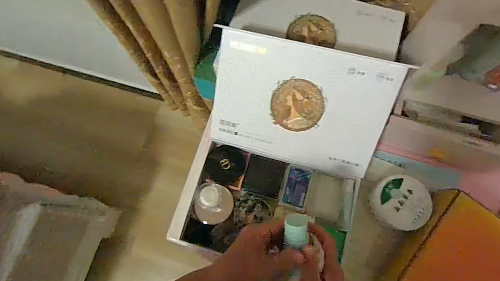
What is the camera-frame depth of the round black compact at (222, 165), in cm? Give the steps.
Edges: (203, 165), (246, 165)
True size across the line of sight ≈ 8.1 cm
Apparent size = 246 - 203 = 43 px
Focal length ≈ 290 px
Distance from the camera = focal length * true size / apparent size = 290 * 8.1 / 43 = 54.6 cm
